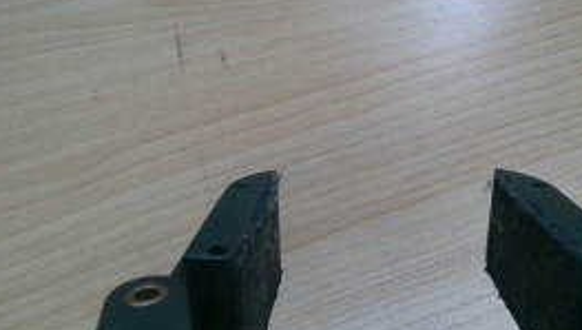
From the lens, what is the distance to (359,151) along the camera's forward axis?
20.4 centimetres

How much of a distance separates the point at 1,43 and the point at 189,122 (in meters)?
0.130

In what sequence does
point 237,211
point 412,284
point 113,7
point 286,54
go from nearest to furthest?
point 237,211, point 412,284, point 286,54, point 113,7

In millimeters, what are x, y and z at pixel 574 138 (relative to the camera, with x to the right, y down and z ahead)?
(122, -12, 196)

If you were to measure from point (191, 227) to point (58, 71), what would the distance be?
0.411 feet

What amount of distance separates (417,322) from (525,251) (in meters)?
0.080

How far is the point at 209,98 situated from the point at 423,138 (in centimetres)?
10.2

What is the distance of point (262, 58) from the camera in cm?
24.7

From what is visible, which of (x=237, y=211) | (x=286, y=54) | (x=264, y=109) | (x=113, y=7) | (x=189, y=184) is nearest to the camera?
(x=237, y=211)

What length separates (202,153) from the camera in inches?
8.36

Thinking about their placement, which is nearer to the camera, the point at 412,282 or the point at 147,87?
the point at 412,282

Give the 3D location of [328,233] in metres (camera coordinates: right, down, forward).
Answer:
(0.015, 0.026, 0.181)

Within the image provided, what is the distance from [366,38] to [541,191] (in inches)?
6.92

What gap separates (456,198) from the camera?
0.604 ft

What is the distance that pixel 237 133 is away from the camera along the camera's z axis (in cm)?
21.7

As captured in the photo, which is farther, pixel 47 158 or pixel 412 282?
pixel 47 158

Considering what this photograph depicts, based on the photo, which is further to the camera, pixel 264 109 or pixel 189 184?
pixel 264 109

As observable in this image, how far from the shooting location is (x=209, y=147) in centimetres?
21.4

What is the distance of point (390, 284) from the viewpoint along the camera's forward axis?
0.165 metres

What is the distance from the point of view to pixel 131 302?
71 mm

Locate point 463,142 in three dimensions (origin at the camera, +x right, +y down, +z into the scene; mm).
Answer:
(74, -10, 200)

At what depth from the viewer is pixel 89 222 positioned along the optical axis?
196mm

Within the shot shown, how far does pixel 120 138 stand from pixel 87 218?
0.136ft
